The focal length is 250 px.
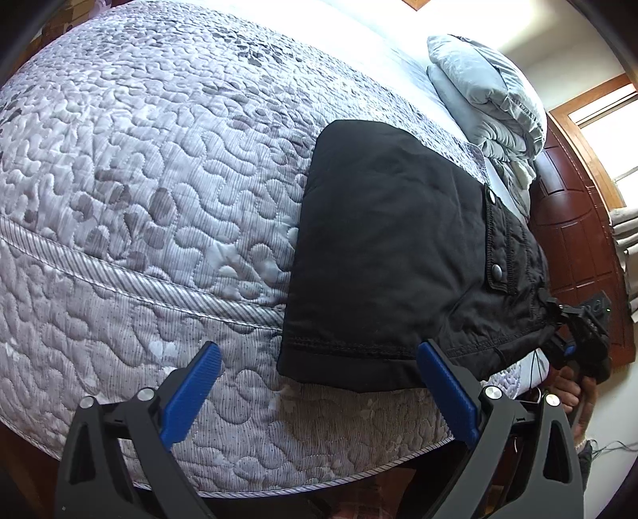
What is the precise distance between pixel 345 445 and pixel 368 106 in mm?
491

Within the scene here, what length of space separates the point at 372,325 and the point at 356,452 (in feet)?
0.406

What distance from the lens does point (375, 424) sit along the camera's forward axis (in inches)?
6.88

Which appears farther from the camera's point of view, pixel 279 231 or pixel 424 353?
pixel 279 231

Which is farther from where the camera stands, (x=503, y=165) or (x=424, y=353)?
(x=503, y=165)

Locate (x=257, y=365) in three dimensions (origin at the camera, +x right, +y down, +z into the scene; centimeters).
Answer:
(-3.9, 5.9, 14.4)

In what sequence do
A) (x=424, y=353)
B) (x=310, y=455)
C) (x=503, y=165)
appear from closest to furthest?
(x=424, y=353)
(x=310, y=455)
(x=503, y=165)

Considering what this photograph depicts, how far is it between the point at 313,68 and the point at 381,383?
464 millimetres

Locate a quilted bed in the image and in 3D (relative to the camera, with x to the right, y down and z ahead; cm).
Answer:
[132, 191], at (-12.2, -5.2, 11.9)

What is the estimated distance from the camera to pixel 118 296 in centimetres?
10.5

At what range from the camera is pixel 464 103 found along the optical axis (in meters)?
0.698

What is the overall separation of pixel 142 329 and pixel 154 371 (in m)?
0.025

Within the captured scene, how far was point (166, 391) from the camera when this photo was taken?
6.7 centimetres

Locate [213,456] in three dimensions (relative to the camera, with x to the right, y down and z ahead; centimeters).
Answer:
(-6.3, 11.0, 10.5)

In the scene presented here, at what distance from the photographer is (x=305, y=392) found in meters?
0.154

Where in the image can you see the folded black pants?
[390,256]

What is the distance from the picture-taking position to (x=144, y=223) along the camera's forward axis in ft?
0.398

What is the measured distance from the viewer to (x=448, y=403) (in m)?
0.079

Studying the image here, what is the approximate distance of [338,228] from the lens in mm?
144
